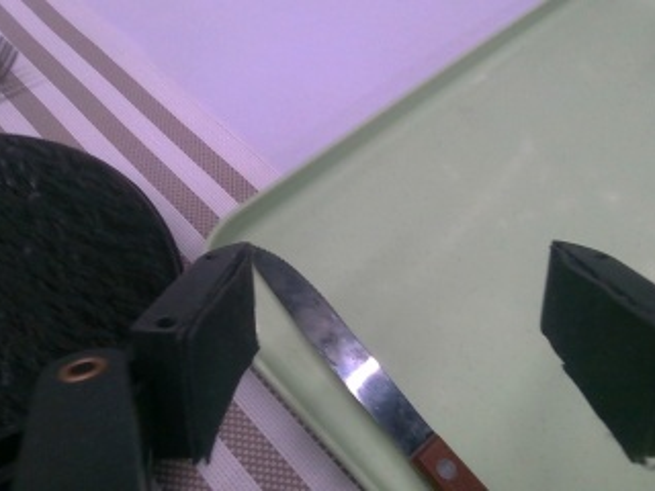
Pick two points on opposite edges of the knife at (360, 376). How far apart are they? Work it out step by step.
Physical size ≈ 1.3 cm
Endpoints: (348, 387), (376, 363)
Apparent size = √((376 − 348)² + (387 − 363)²) = 37 px
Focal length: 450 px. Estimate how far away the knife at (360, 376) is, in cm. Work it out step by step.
Distance from the camera = focal length × physical size / apparent size = 450 × 1.3 / 37 = 15.8 cm
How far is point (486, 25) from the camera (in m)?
0.297
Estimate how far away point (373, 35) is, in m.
0.283
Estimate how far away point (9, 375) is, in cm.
15.3
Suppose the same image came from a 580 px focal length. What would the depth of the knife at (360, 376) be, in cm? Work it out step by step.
Distance from the camera = focal length × physical size / apparent size = 580 × 1.3 / 37 = 20.4 cm
